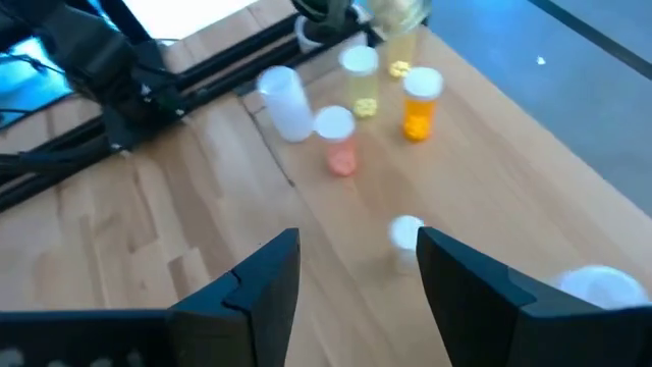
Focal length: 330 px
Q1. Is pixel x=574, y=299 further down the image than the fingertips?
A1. yes

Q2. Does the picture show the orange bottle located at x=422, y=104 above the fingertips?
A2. yes

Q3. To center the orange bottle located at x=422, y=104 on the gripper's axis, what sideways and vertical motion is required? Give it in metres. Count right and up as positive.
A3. +0.052, +0.027

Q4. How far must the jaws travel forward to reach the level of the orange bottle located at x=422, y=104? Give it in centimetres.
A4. 14.1

